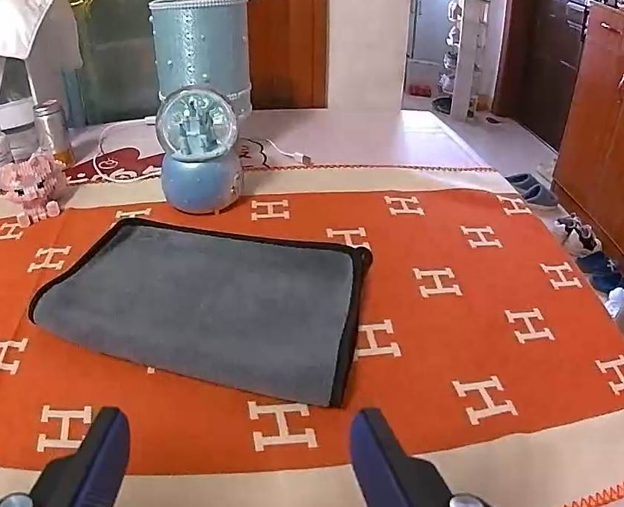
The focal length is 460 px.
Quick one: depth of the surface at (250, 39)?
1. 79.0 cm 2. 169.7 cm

1.

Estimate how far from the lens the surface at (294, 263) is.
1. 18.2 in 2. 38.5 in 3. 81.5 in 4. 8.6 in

1.

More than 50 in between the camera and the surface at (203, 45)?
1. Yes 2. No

2.

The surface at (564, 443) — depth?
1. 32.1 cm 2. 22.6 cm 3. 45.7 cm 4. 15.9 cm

1.

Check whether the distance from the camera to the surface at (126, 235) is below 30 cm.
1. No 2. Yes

1.

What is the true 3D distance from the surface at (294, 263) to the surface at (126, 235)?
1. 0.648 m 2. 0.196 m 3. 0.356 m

2.

